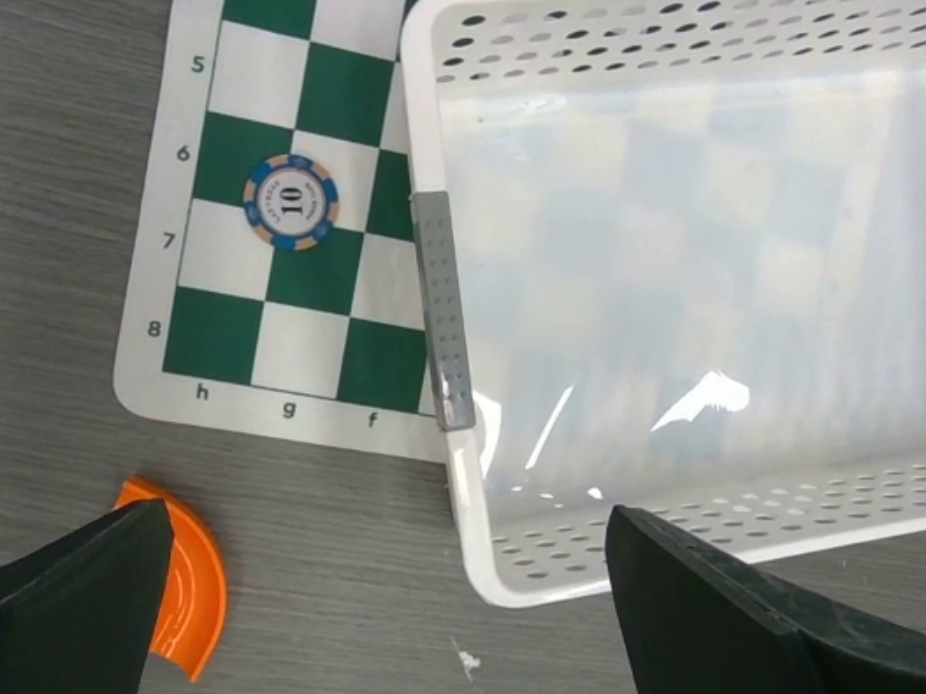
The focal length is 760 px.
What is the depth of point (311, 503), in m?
0.335
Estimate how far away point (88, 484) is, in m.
0.320
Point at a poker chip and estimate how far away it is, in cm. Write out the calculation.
Pixel: (287, 188)
Edge pixels: (243, 202), (338, 202)
Apparent span = 338 - 243 = 95 px
Physical span ≈ 4.0 cm
Distance = focal length * physical span / apparent span = 760 * 4.0 / 95 = 32.0 cm
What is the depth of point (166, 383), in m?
0.321
